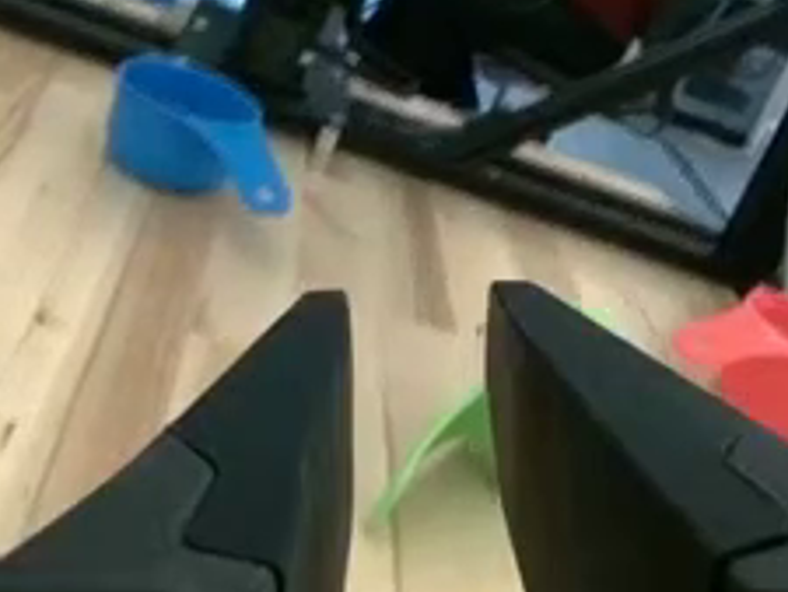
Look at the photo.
Query: For a 130 mm opening, is the blue measuring cup at (x=187, y=138) narrow enough?
Options: Yes | No
Result: Yes
